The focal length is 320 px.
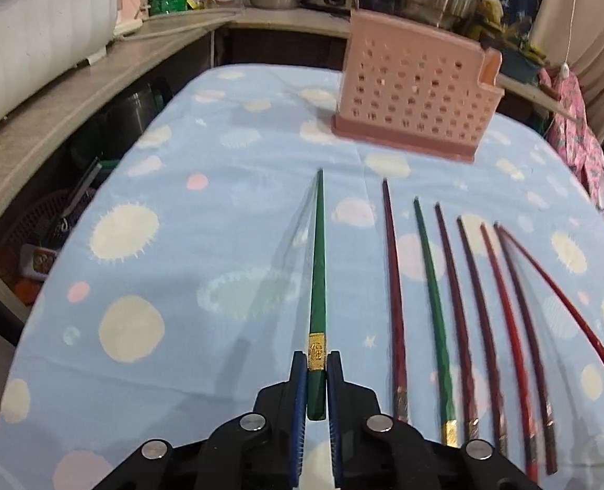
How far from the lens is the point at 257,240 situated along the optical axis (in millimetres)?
240

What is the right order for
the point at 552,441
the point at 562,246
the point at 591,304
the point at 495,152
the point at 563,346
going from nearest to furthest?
the point at 552,441
the point at 563,346
the point at 591,304
the point at 562,246
the point at 495,152

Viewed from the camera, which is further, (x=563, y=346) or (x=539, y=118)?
(x=539, y=118)

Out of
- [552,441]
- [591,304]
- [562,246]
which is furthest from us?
[562,246]

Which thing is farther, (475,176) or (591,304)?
(475,176)

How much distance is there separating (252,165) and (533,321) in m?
0.290

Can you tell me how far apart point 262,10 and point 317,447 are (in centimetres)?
109.6

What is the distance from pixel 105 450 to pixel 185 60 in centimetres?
82.0

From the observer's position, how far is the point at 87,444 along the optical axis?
129mm

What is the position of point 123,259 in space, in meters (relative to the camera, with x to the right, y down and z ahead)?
(-0.135, 0.008, 0.216)

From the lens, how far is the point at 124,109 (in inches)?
21.38

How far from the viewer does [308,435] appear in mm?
153

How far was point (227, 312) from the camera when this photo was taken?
19.8cm

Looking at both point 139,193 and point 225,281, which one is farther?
point 139,193

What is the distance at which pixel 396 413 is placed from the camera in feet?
0.531

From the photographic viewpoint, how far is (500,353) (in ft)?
0.632

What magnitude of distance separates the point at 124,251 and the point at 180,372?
10.9 cm

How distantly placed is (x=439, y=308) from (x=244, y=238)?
15.2 cm

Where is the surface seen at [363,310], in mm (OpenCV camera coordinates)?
(41, 43, 209)

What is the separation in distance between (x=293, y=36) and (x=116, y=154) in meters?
0.565

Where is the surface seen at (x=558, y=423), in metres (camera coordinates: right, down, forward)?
(0.192, 0.129, 0.154)

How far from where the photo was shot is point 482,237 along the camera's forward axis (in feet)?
0.883

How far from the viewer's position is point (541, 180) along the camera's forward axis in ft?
1.211
